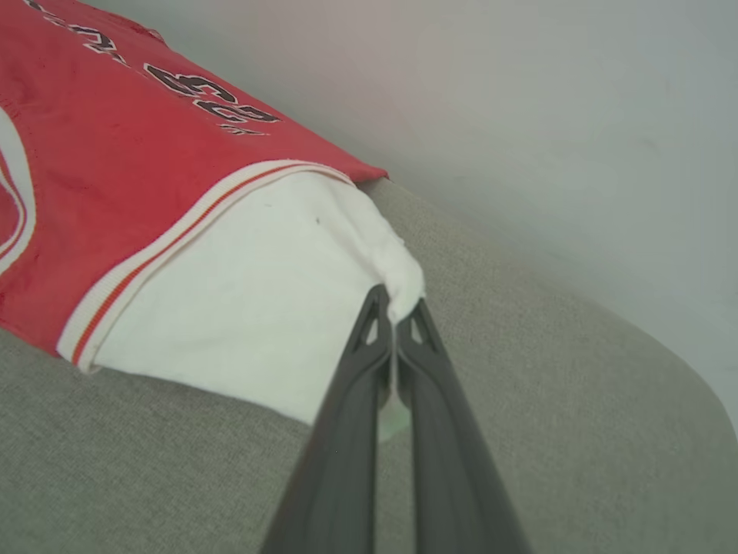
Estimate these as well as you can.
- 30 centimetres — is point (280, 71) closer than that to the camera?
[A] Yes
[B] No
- [B]
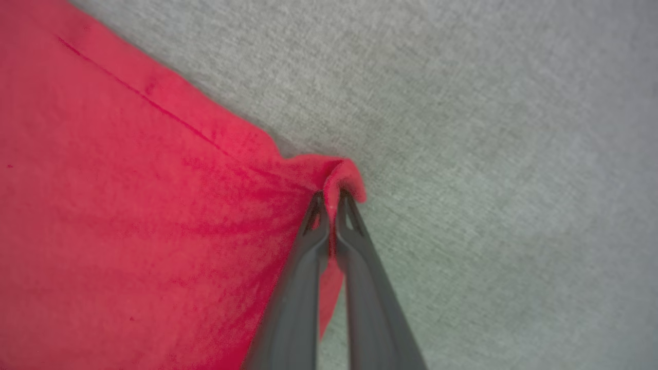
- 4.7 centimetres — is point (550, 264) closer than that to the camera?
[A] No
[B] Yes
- [A]
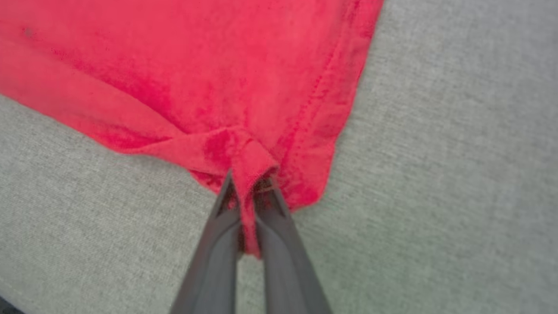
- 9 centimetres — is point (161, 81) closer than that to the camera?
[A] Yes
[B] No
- [B]
